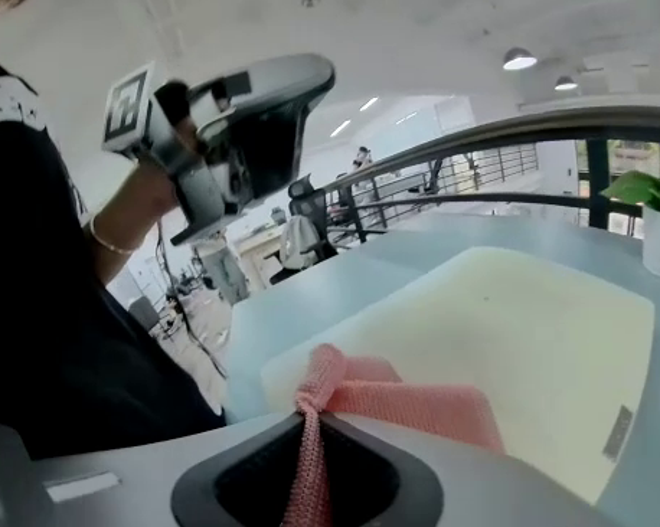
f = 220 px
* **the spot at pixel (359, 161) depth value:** 4447 mm
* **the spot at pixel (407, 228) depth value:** 746 mm
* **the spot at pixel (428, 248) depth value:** 514 mm
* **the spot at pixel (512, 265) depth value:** 216 mm
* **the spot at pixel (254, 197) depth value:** 191 mm
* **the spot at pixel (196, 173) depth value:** 144 mm
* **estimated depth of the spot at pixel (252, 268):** 2096 mm
